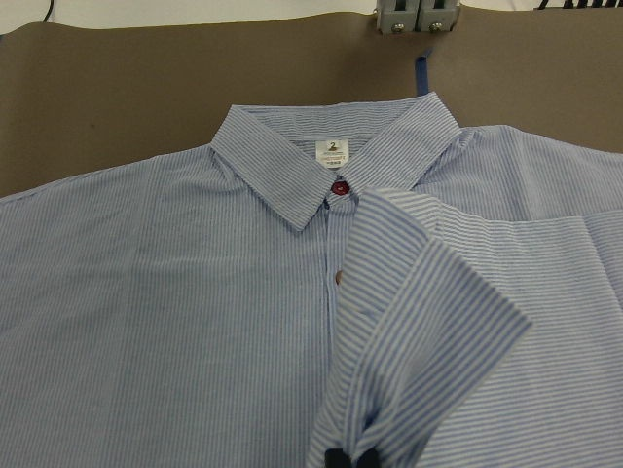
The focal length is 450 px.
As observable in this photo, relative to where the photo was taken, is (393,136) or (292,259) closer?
(292,259)

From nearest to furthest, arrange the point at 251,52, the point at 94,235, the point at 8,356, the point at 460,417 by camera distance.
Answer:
the point at 460,417 < the point at 8,356 < the point at 94,235 < the point at 251,52

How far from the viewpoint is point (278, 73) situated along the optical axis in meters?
0.390

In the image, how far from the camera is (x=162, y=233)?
1.070ft

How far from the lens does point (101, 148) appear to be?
0.365 metres

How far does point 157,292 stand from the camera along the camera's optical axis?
306 mm

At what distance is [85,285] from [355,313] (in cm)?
22.4

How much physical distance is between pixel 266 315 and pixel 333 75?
21.5 centimetres

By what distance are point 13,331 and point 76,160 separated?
0.457 feet

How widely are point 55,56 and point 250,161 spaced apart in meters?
0.229

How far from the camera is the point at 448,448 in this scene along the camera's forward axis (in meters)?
0.252

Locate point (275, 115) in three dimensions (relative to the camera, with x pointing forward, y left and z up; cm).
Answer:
(36.7, 3.0, 9.5)

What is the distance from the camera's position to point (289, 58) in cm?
39.7

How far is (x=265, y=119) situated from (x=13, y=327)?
0.234 meters

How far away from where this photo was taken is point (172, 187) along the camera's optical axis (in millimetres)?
341

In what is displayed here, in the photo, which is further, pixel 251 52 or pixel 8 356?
pixel 251 52

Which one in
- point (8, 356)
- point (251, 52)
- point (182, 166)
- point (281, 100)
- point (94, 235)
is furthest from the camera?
point (251, 52)

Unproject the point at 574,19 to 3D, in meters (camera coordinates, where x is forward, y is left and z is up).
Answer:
(0.399, -0.233, 0.190)

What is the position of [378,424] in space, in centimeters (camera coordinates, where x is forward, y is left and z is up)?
(15.7, -2.3, -6.7)

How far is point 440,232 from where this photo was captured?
12.22 inches

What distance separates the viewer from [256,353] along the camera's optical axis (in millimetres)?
284

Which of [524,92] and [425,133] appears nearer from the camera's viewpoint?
[425,133]

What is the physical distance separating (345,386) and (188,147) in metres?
0.259
